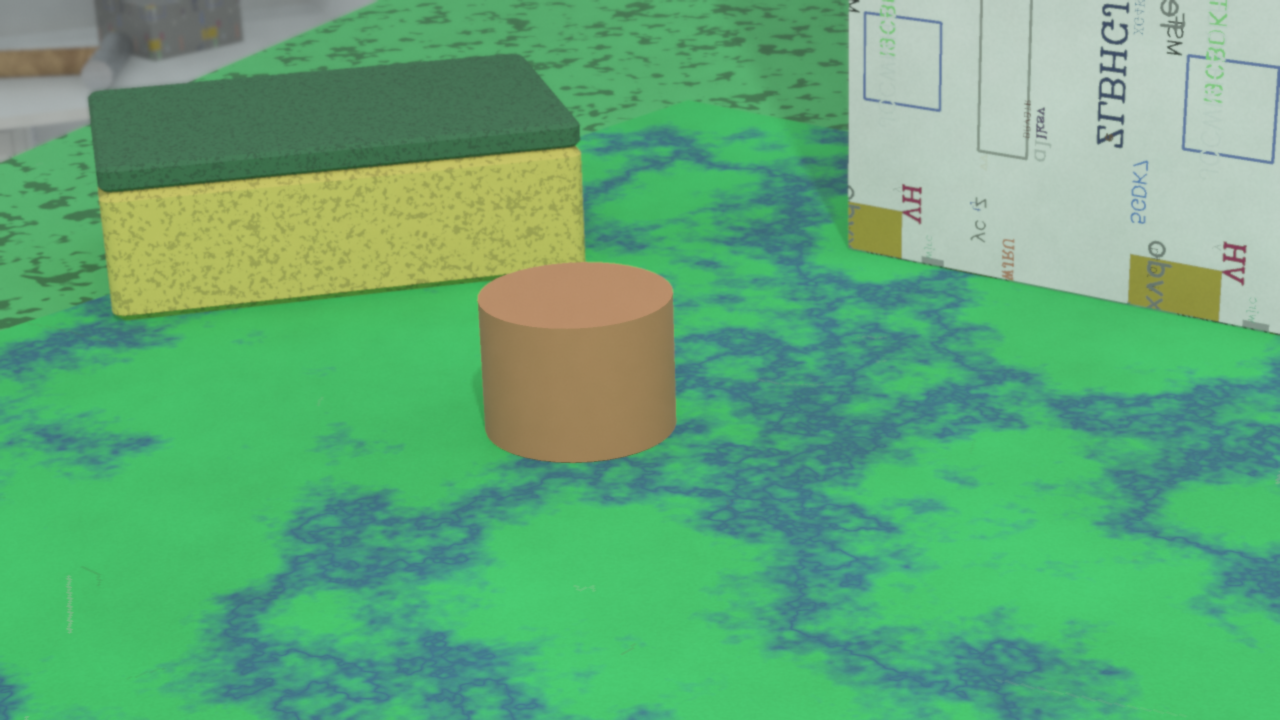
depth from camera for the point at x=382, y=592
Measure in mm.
Somewhere near 410 millimeters.
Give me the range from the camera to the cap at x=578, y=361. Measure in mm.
Its depth is about 451 millimeters.
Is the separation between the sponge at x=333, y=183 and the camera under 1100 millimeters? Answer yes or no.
Yes.
